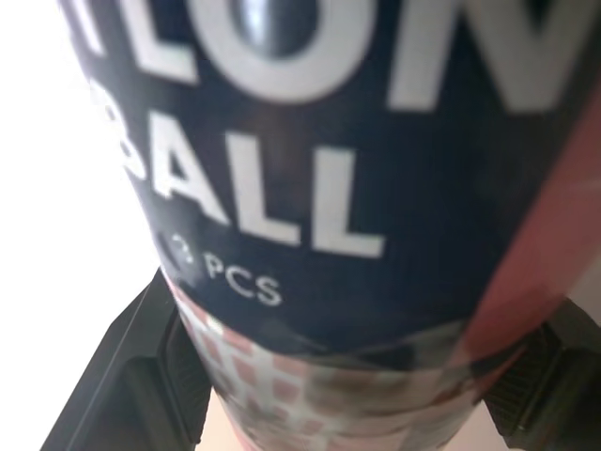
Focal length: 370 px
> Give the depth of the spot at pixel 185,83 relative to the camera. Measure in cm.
Approx. 3.5 centimeters
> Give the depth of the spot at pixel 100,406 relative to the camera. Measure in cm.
Approx. 5.2 centimeters
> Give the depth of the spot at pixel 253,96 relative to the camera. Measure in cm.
Approx. 3.3 centimeters
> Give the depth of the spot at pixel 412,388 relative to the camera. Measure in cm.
Approx. 5.6 centimeters
